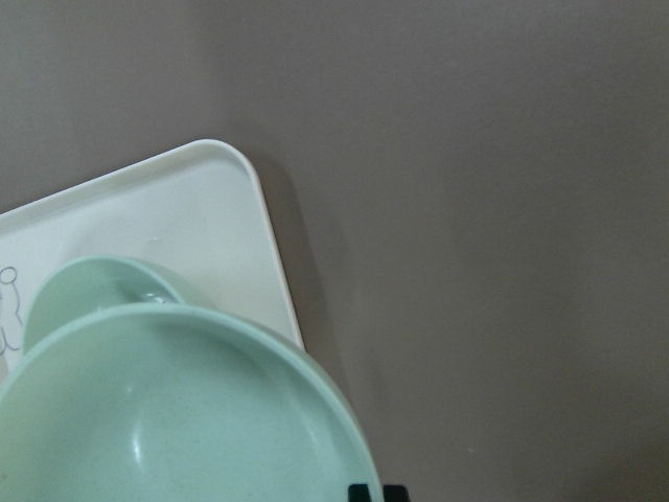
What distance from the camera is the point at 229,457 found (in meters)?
0.19

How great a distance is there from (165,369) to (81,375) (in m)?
0.03

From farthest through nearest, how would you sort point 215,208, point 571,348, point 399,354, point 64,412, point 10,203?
point 10,203 → point 215,208 → point 399,354 → point 571,348 → point 64,412

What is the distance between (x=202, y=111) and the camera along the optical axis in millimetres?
305

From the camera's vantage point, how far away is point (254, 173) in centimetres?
28.7

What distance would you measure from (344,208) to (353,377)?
3.94 inches

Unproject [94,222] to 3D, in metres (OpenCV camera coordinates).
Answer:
(-0.168, -0.019, 0.336)

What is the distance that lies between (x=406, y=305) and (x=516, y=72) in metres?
0.14

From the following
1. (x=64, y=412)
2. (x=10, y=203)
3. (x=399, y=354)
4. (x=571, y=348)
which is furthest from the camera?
(x=10, y=203)

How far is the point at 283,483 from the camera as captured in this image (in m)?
0.19

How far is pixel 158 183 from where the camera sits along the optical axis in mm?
318

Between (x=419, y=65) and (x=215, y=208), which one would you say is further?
(x=215, y=208)

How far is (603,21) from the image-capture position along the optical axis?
9.18 inches

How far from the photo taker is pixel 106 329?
0.609 ft

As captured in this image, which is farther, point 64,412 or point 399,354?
point 399,354

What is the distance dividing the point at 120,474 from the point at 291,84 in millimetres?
217

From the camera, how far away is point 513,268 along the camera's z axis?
0.26m

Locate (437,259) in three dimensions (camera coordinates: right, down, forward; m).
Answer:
(0.056, 0.006, 0.267)

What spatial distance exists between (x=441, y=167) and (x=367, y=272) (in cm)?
7.2

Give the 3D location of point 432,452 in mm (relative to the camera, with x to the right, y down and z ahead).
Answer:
(55, 116, 277)

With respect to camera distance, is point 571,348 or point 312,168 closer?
point 571,348

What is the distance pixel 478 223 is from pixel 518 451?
0.13 m

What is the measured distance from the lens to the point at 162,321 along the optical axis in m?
0.19
